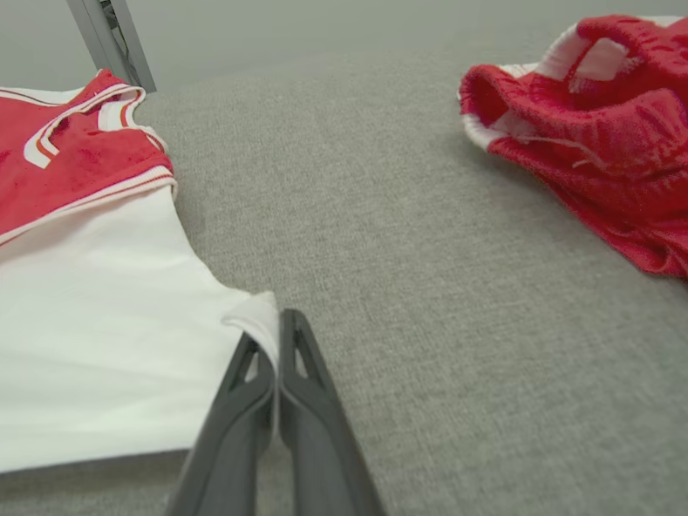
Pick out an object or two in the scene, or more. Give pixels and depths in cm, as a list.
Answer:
- garment (1,322): 12.1 cm
- metal post (96,8): 51.4 cm

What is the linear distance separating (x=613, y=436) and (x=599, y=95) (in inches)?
5.85

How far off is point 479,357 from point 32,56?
64.9cm

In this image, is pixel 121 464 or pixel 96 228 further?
pixel 96 228

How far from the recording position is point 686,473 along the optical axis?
10.9 cm

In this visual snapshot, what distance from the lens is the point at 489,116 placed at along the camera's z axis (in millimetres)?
195

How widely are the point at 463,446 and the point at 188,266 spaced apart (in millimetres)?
100

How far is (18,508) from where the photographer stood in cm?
9.3

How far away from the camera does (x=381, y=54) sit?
0.32 meters

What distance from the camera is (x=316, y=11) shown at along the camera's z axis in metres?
0.59

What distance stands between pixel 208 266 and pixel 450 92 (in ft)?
0.57

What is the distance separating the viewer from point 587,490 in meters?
0.10

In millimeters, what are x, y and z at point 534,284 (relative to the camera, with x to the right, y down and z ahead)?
(59, 9, 148)

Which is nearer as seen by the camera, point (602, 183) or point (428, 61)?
point (602, 183)

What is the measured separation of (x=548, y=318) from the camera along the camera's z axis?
0.454 ft

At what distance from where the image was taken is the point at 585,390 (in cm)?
12.2

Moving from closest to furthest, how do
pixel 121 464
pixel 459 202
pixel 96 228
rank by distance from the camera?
pixel 121 464
pixel 96 228
pixel 459 202

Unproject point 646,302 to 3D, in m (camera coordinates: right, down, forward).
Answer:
(0.090, 0.014, 0.143)
